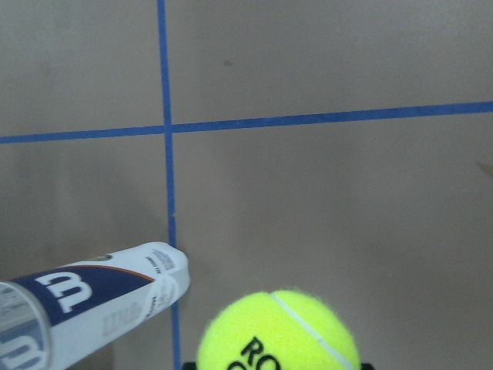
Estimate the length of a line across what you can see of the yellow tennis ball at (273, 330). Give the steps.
Physical span ~ 5.4 cm
Edges: (206, 330), (347, 330)
Apparent span = 347 - 206 = 141 px
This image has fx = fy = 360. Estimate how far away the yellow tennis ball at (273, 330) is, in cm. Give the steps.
Distance = focal length * physical span / apparent span = 360 * 5.4 / 141 = 13.8 cm
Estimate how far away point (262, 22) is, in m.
0.391
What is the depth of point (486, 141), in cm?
33.2
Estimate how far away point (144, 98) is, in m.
0.437
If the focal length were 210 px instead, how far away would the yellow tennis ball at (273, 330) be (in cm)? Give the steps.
Distance = focal length * physical span / apparent span = 210 * 5.4 / 141 = 8.0 cm
